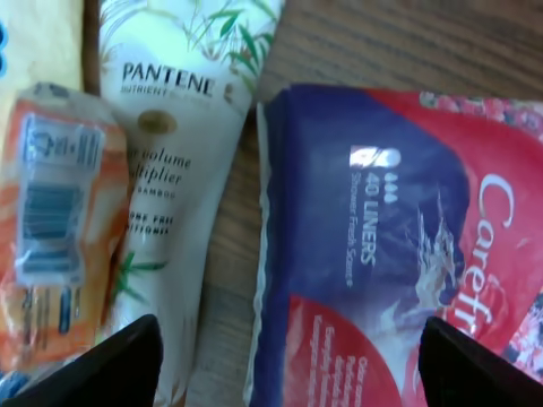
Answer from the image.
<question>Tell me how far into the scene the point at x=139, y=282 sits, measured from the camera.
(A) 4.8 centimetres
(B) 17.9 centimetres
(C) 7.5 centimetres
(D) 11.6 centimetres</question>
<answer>D</answer>
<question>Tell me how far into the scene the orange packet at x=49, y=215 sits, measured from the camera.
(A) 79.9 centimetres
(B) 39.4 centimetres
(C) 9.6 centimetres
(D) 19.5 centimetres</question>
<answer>C</answer>
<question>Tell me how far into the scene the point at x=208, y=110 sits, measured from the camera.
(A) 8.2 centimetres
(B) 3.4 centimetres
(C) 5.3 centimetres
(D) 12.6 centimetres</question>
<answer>D</answer>
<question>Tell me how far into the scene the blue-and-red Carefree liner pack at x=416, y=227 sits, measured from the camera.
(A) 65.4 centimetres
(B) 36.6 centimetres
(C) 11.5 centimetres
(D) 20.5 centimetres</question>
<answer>C</answer>
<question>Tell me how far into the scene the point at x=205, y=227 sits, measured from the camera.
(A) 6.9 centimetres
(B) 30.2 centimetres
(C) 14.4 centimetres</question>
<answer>C</answer>
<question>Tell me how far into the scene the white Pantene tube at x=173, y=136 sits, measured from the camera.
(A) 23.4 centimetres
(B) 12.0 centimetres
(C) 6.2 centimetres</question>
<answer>B</answer>
